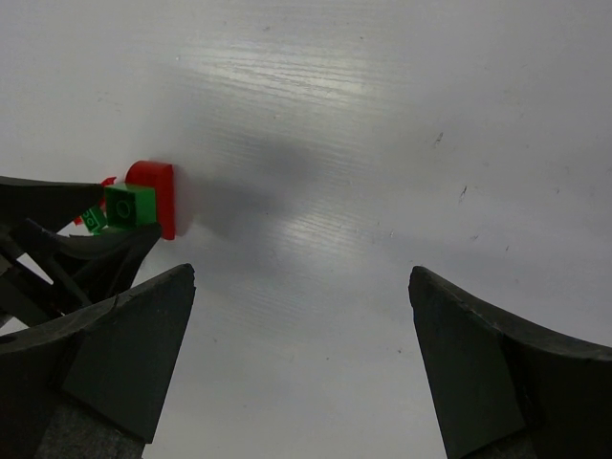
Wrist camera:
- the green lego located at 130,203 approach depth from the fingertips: 109 mm
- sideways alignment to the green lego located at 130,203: 131 mm left
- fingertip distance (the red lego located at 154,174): 191 mm
